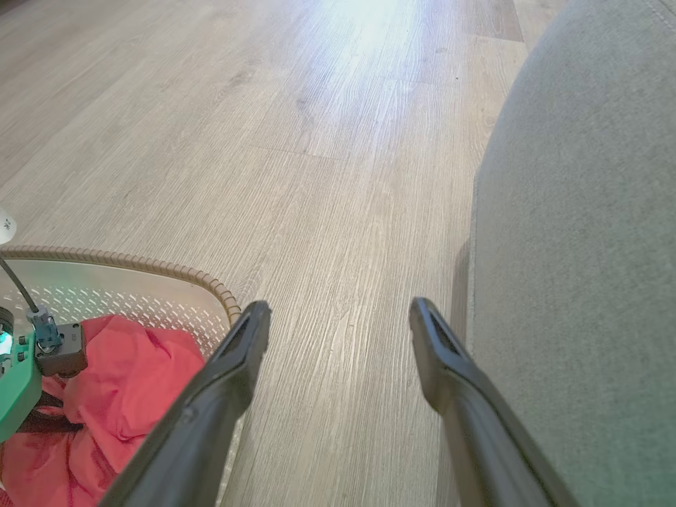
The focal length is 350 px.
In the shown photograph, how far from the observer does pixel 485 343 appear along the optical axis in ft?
0.819

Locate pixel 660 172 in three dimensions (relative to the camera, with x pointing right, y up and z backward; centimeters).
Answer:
(12.1, 3.0, -12.8)

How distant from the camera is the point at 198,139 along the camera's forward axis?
625mm

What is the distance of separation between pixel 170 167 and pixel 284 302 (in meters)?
0.328

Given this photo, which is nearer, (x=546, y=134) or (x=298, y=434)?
(x=546, y=134)

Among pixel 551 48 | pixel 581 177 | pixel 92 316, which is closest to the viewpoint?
pixel 581 177

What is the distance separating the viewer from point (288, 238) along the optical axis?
49.5cm

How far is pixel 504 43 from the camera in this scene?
35.35 inches

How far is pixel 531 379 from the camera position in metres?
0.181

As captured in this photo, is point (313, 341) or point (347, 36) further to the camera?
point (347, 36)

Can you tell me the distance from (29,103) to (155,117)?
287 mm

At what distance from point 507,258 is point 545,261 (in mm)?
55

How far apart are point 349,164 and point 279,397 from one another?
38.3 cm

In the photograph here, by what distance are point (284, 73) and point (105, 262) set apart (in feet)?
2.104

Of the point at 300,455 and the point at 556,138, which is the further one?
the point at 300,455

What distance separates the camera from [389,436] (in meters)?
0.352

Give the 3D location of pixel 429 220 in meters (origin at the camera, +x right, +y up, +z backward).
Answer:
(0.135, 0.049, -0.520)

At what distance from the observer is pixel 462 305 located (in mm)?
433

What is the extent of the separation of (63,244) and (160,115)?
1.042 ft

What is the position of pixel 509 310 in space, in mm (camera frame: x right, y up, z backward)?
(109, -37, -224)

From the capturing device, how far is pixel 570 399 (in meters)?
0.146

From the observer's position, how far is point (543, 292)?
188 mm

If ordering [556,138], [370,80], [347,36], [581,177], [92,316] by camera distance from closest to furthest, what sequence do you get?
1. [581,177]
2. [556,138]
3. [92,316]
4. [370,80]
5. [347,36]
